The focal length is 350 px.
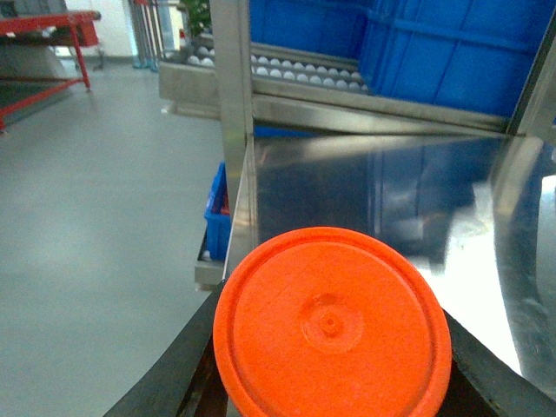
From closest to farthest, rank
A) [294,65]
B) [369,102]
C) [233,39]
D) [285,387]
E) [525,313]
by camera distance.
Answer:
[285,387]
[525,313]
[233,39]
[369,102]
[294,65]

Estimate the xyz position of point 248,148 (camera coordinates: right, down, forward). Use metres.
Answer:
(-0.068, -0.131, 0.672)

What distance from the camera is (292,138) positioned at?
709mm

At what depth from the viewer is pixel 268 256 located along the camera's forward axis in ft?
0.238

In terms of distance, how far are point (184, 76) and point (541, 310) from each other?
68.9 cm

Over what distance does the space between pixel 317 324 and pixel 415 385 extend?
0.067ft

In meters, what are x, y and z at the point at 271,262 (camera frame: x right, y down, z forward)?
(-0.003, 0.010, 0.072)

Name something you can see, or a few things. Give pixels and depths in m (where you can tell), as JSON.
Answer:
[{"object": "capacitor", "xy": [330, 326], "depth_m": 0.068}, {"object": "steel table", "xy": [391, 191]}]

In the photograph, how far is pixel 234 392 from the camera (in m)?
0.062

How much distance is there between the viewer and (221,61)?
2.076 ft

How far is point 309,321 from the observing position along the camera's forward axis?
6.8 centimetres

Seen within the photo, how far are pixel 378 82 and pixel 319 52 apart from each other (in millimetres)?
452

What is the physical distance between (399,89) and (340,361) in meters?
0.822

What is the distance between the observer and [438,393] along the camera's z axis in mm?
61

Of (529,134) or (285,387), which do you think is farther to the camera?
(529,134)

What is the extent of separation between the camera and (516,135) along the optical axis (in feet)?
2.433

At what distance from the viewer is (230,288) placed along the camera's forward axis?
70 mm

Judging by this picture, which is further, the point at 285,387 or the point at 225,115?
the point at 225,115
